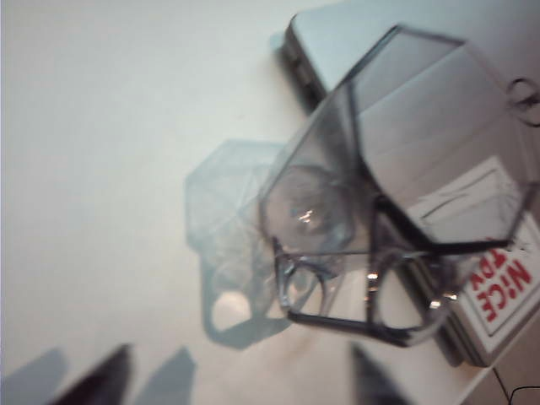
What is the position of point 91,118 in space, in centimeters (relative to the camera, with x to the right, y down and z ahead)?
(-9.0, -4.1, 18.7)

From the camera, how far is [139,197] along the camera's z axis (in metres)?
0.186

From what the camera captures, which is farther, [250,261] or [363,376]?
[250,261]

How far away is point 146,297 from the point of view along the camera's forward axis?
0.175 meters

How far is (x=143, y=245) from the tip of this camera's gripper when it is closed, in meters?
0.103

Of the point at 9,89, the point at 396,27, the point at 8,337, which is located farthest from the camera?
the point at 396,27

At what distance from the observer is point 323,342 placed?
20.1 centimetres

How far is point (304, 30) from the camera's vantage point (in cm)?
22.3

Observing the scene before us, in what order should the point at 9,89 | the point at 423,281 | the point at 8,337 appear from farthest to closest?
the point at 423,281, the point at 9,89, the point at 8,337

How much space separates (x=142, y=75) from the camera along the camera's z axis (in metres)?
0.202

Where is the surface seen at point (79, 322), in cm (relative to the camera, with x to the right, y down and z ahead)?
(-8.4, 5.1, 16.3)

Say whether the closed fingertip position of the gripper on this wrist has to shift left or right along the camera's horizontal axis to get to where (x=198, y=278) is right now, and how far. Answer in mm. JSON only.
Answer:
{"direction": "left", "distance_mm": 29}

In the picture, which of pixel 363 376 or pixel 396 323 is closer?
pixel 363 376

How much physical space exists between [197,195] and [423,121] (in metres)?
0.148

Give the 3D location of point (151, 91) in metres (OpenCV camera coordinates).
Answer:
(-0.066, -0.059, 0.202)

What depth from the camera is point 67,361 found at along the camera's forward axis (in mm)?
158

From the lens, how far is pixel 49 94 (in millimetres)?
183

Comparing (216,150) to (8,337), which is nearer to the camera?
(8,337)

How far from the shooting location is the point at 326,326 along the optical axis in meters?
0.201

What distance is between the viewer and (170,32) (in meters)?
0.215

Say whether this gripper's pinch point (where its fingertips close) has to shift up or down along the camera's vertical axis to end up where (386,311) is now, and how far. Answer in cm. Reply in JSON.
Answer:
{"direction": "down", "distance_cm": 2.4}

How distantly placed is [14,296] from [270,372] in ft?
0.384

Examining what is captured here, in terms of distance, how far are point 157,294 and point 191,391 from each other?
46 mm

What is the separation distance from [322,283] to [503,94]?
0.198 meters

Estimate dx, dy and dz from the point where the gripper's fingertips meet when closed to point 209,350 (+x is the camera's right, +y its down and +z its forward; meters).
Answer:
(-0.022, 0.031, 0.084)

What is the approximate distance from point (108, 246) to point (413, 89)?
20.2 centimetres

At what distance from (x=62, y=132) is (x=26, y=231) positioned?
4.8cm
